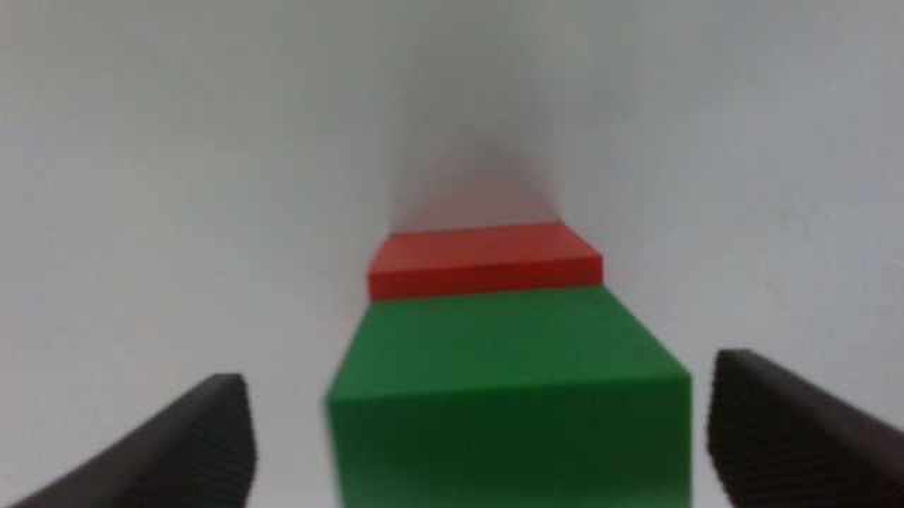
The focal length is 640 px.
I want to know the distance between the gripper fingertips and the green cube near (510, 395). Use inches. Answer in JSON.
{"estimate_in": 1.0}
